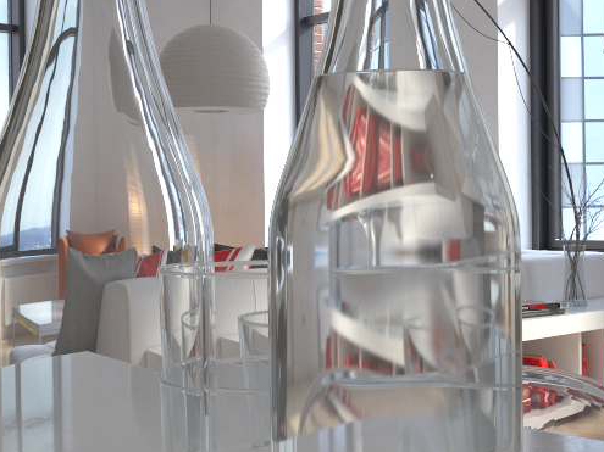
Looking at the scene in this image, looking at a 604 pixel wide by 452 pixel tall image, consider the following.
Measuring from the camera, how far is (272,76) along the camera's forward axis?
8.60m

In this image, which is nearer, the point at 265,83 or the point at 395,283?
the point at 395,283

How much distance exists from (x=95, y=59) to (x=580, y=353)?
4705 mm

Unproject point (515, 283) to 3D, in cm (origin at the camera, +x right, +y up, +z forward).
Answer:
(5, -1, 26)

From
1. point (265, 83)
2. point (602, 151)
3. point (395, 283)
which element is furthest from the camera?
point (602, 151)

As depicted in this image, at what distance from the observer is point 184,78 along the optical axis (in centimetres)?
517

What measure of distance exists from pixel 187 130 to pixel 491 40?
3081 mm

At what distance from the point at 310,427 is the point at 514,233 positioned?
0.22 feet

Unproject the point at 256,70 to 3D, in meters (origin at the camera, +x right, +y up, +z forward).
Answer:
(-0.22, 0.76, 5.28)

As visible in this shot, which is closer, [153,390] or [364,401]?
[364,401]

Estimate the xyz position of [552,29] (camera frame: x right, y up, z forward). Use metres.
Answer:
(1.63, 1.28, 7.02)

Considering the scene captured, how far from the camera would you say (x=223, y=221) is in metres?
8.95

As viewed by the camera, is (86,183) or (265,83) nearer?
(86,183)

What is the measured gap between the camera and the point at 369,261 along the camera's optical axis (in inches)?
9.8

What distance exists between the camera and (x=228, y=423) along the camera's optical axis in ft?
1.11

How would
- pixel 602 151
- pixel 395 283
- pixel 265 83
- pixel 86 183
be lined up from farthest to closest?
pixel 602 151
pixel 265 83
pixel 86 183
pixel 395 283

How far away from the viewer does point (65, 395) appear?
0.27m

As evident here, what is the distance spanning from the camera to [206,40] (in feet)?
17.1

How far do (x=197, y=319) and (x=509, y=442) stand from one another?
9 centimetres

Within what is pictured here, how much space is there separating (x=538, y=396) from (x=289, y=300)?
726mm

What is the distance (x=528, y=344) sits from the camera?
16.3ft

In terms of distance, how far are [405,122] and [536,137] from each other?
275 inches

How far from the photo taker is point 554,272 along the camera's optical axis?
5183mm
